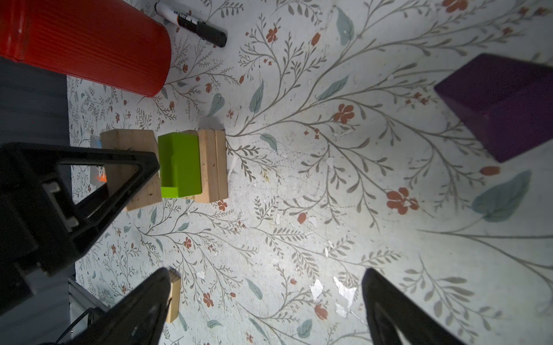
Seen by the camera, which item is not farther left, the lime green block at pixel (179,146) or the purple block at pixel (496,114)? the purple block
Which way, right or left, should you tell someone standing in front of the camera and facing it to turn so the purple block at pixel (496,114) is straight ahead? left
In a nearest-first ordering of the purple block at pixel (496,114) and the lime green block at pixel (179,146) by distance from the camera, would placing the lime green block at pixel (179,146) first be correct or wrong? wrong
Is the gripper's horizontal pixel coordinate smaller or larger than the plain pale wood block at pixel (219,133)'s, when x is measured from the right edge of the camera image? smaller
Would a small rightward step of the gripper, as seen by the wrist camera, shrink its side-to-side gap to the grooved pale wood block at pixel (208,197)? no
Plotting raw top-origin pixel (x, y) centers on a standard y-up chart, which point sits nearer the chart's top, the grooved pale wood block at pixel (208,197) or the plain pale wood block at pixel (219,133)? the grooved pale wood block
